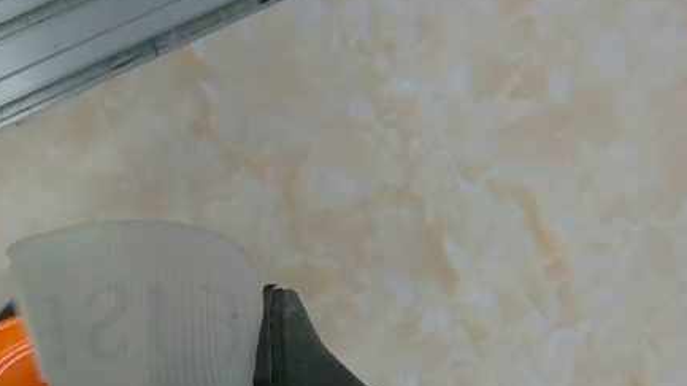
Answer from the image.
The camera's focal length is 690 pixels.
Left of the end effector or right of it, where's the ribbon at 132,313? Left, judging by the image.
